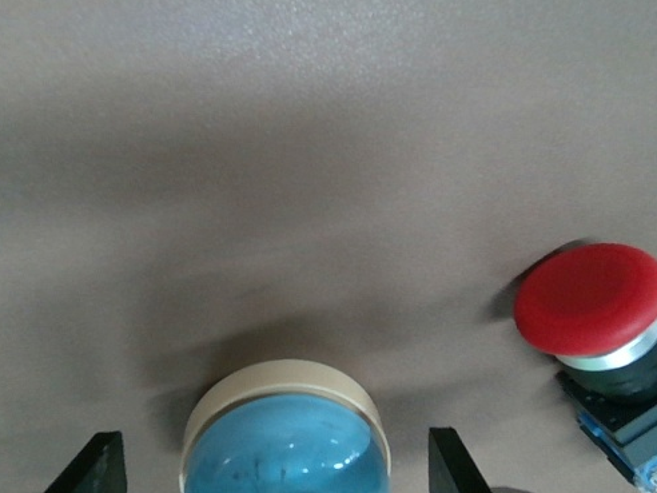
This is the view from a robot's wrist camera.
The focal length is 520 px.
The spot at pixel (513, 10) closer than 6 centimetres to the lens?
No.
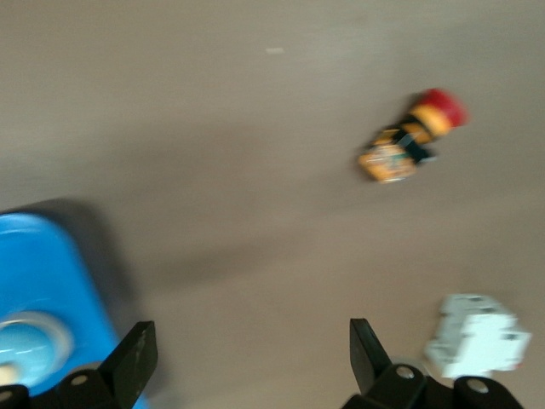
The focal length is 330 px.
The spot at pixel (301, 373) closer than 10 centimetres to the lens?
No.
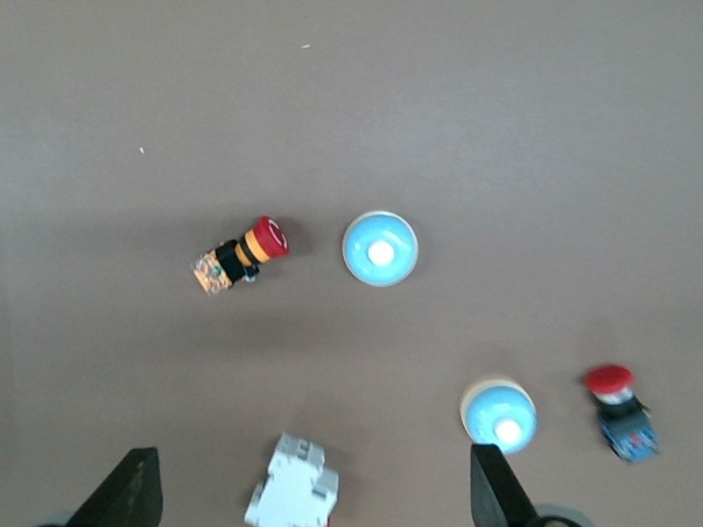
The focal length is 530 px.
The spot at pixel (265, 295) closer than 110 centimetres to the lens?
Yes.
